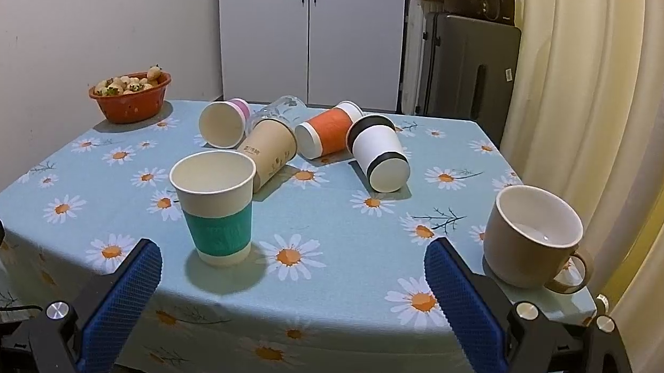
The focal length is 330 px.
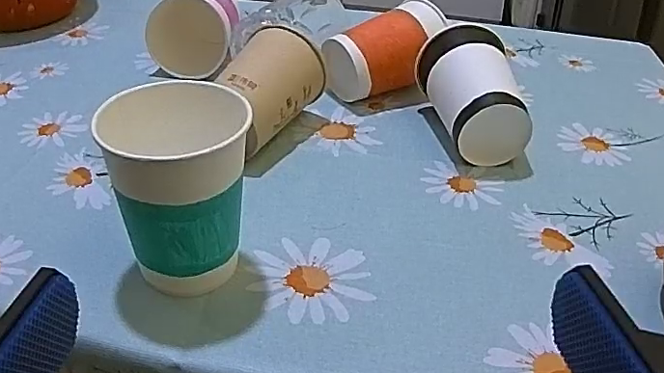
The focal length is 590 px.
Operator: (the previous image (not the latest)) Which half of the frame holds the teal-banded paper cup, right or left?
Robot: left
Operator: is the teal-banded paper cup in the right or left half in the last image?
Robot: left
